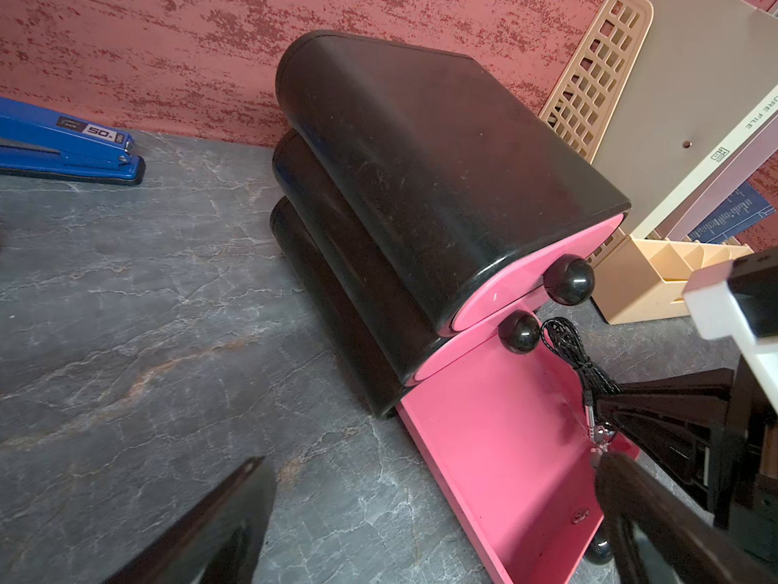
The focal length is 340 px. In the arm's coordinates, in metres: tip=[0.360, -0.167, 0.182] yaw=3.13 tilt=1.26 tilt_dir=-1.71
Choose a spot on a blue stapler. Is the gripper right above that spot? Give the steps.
Blue stapler: pixel (57, 137)
Where the gripper would land: (333, 557)
Gap right in the image ≈ -0.277 m
Gap up in the image ≈ 0.238 m
Image right, in the arm's axes = (cos(yaw), sin(yaw)) = (cos(3.13), sin(3.13)) = (-1.000, 0.012)
Image up, in the arm's axes = (-sin(yaw), cos(yaw)) = (-0.012, -1.000)
Move = gap right × image right + gap up × image up = -0.277 × (-1.000, 0.012) + 0.238 × (-0.012, -1.000) = (0.274, -0.241) m
Goal = tip + move = (0.360, -0.167) + (0.274, -0.241) = (0.634, -0.408) m
Length of the move = √(0.274² + (-0.241)²) = 0.365 m
Lined up (within 0.02 m)? 0.365 ≥ 0.02, so no
